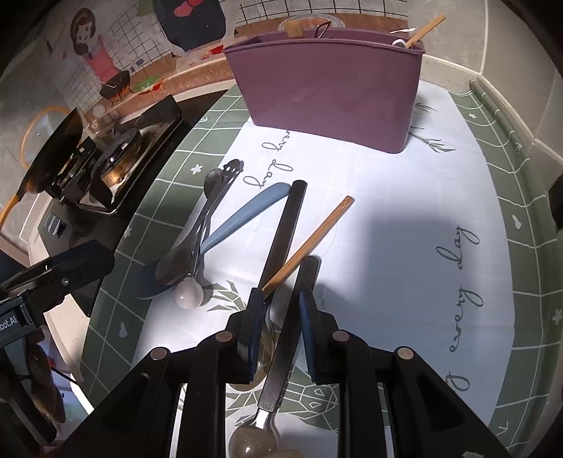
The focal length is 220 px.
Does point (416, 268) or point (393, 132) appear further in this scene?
point (393, 132)

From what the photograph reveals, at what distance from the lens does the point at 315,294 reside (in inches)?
5.36

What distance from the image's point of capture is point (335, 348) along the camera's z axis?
0.074m

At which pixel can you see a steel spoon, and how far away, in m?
[189, 294], 0.143 m

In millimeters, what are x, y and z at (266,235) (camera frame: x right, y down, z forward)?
(-11, -3, 165)

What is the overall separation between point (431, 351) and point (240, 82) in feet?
0.948

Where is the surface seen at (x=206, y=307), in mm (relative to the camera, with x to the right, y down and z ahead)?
(-55, 50, 148)

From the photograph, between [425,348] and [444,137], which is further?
[444,137]

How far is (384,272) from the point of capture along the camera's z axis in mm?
132

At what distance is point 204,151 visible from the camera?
0.772 ft

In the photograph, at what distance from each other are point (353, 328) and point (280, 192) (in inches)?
4.74

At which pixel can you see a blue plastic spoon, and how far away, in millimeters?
[243,215], 175 millimeters

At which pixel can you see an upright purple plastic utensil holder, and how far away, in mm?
[327, 92], 154 mm

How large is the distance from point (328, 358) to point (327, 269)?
0.251 feet

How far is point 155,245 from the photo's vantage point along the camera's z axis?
186 millimetres

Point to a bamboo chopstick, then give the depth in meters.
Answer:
[312,240], 0.151 meters

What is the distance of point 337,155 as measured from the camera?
0.190 meters

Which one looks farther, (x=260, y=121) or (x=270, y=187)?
(x=260, y=121)

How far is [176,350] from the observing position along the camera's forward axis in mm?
136

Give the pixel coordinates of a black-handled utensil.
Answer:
(285, 229)

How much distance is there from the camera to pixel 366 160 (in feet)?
0.588

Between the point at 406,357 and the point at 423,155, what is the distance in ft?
0.627
